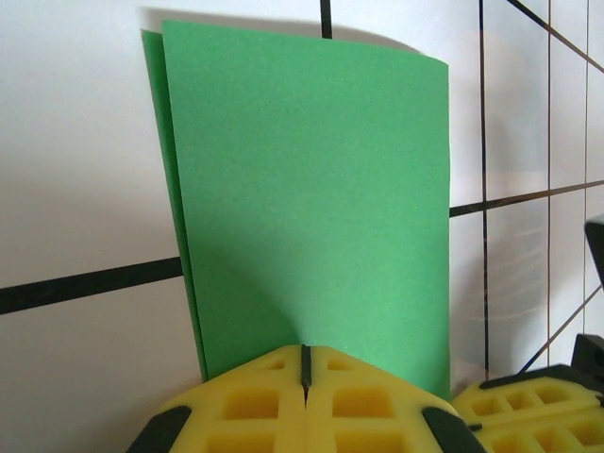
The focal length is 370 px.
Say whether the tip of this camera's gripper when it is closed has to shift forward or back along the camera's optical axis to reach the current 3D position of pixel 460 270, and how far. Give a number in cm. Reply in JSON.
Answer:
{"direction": "forward", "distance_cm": 6.3}

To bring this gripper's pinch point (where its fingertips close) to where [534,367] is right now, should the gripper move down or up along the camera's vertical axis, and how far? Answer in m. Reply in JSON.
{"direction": "down", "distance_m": 0.053}

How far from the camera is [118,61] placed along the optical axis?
65 millimetres

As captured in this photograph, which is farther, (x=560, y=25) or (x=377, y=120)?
(x=560, y=25)

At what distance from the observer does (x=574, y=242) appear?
28.2 centimetres

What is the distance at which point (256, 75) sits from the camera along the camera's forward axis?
0.081 metres

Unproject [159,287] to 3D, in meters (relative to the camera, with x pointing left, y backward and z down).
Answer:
(0.027, -0.072, 0.011)

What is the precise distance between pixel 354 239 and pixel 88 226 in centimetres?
6.5

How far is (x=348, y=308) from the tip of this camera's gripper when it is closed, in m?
0.020

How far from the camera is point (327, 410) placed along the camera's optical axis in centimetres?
6.4

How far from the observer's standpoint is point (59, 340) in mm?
61

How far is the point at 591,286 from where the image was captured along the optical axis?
32.9cm

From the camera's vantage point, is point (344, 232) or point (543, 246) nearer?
point (344, 232)

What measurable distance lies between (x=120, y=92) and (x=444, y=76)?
0.339ft

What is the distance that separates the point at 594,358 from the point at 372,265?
5.05 inches

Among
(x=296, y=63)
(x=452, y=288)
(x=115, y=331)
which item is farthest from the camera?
(x=452, y=288)

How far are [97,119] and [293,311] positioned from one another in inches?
2.32

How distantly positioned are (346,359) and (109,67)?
0.241 feet

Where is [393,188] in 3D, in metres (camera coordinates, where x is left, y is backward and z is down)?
(-0.028, -0.112, -0.012)

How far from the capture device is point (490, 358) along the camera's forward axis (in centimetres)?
18.3

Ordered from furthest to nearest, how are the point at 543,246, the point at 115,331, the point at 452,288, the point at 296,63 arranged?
1. the point at 543,246
2. the point at 452,288
3. the point at 296,63
4. the point at 115,331

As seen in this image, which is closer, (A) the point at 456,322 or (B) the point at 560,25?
(A) the point at 456,322

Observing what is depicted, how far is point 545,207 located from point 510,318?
8.1cm

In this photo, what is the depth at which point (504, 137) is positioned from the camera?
182 millimetres

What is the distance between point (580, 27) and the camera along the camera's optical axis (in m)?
0.268

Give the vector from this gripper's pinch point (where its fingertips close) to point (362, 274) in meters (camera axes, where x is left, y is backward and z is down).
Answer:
(-0.017, -0.013, -0.021)

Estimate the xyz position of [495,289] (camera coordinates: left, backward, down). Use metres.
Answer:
(-0.097, -0.183, 0.030)
